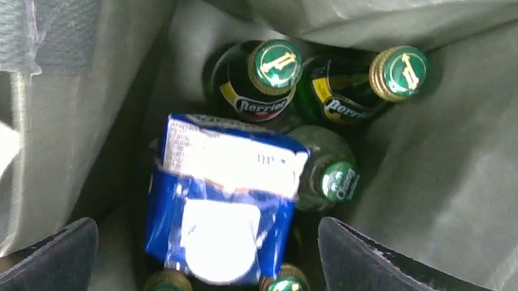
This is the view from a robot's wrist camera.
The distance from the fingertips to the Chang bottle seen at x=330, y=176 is 101mm.
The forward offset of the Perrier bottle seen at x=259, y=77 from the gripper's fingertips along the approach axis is 83mm.
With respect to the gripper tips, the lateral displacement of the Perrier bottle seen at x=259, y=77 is 27mm to the right.
